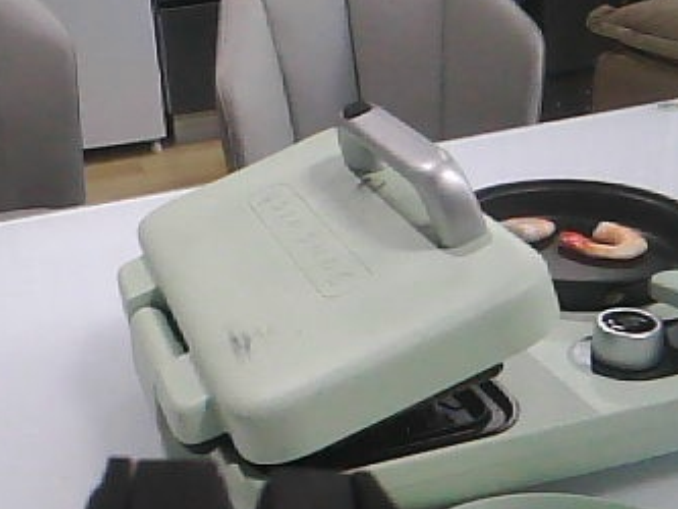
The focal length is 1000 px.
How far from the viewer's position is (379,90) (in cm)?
150.8

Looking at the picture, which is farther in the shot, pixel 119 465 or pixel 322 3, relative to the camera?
pixel 322 3

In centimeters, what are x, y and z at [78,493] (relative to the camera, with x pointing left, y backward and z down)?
(14.2, -53.2, 13.1)

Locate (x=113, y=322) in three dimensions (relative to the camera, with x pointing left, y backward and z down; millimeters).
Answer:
(164, -715, 50)

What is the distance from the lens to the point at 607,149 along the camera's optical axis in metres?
1.022

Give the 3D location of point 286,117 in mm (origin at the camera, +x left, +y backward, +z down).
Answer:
(76, -1437, -196)

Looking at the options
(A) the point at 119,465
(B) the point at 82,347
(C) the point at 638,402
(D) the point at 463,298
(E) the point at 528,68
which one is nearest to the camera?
(A) the point at 119,465

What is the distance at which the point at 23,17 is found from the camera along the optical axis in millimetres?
1644

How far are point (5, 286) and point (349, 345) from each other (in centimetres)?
43.1

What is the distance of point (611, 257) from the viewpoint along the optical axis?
645 millimetres

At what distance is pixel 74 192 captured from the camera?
1.739 metres

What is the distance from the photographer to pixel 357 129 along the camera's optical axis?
0.544m

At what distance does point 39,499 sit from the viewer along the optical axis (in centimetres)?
52.7

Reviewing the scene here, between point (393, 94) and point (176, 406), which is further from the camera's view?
point (393, 94)

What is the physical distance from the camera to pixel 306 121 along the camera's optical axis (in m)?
1.469

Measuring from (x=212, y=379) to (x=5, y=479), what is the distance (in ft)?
0.559

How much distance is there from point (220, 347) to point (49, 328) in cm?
28.4

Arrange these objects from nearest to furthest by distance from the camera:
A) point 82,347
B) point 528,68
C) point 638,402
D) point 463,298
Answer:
point 463,298 < point 638,402 < point 82,347 < point 528,68

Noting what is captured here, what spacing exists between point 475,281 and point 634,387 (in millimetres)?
111

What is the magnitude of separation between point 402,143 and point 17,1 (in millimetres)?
1323

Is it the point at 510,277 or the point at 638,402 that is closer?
the point at 510,277

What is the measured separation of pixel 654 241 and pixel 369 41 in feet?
2.956

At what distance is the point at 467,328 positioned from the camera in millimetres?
442
